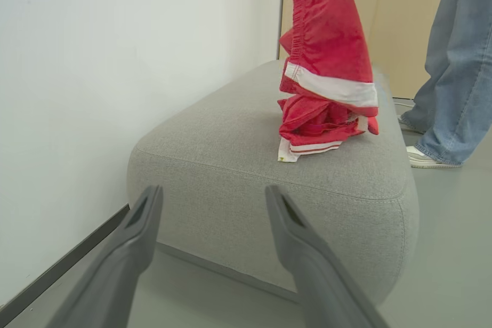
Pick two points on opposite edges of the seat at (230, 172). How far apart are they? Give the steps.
Real size: about 56.7 cm
Edges: (129, 162), (416, 192)
Size in pixels = sqrt((416 - 129)^2 + (192 - 162)^2) = 289 px
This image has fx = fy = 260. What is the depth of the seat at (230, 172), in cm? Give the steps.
Distance from the camera = focal length * real size / size in pixels = 260 * 56.7 / 289 = 51.0 cm
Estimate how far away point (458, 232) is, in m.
0.779
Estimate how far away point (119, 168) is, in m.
0.838
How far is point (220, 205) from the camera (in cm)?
49.8
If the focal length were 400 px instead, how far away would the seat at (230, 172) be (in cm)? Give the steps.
Distance from the camera = focal length * real size / size in pixels = 400 * 56.7 / 289 = 78.5 cm
